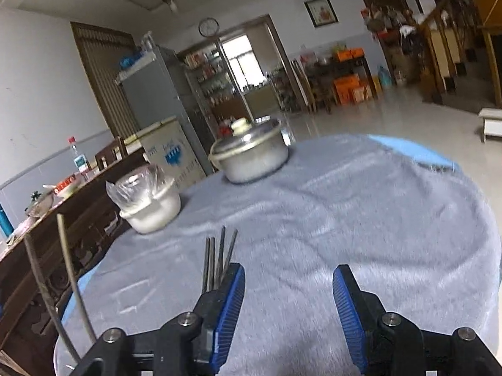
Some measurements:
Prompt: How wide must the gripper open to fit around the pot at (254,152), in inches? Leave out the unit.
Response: 7.5

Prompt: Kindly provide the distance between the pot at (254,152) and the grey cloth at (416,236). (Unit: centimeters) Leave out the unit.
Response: 42.3

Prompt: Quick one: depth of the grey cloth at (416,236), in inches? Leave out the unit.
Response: 11.1

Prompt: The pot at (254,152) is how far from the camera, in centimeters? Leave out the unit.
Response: 60.0

